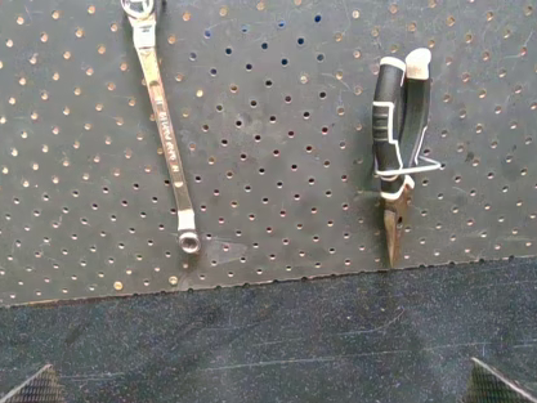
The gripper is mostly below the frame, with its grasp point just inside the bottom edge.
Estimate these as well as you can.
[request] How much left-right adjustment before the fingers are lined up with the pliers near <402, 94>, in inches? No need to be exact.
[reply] right 4 in
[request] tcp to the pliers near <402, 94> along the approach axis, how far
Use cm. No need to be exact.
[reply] 24 cm
